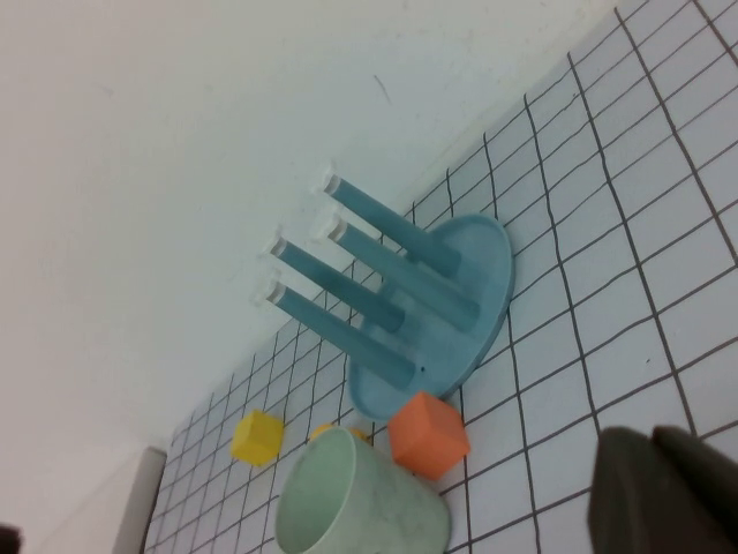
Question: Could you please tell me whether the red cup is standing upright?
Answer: The cup is actually pale green rather than red, and it appears to be standing upright.

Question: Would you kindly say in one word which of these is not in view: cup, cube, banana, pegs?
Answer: Banana

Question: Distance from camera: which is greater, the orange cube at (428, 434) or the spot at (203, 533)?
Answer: the spot at (203, 533)

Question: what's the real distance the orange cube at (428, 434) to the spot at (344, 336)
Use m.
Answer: about 0.103 m

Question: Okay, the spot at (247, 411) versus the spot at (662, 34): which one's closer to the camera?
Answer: the spot at (662, 34)

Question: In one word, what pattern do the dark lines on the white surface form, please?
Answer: Grid

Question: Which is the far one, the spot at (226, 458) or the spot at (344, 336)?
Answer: the spot at (226, 458)

